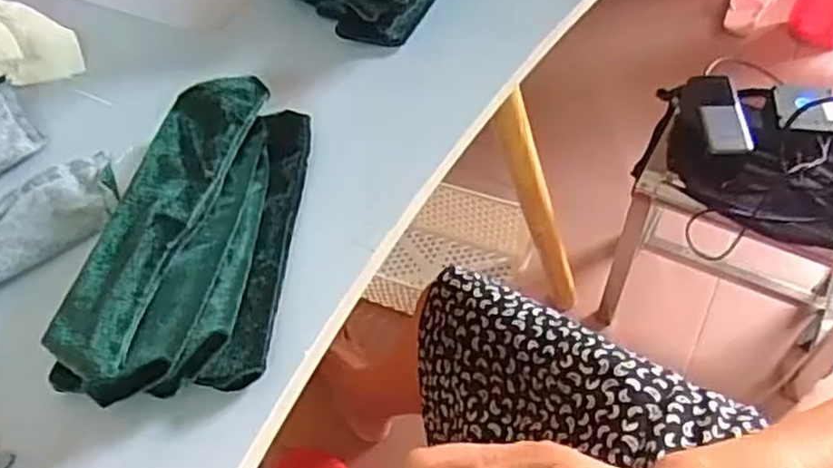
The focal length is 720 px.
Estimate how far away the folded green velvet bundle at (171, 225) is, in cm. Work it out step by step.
Edges: (268, 90), (94, 402)
Actual span ≈ 17.0 cm
Span in pixels = √((268 - 94)² + (402 - 90)²) = 357 px
Distance = focal length · actual span / span in pixels = 720 · 17.0 / 357 = 34.3 cm
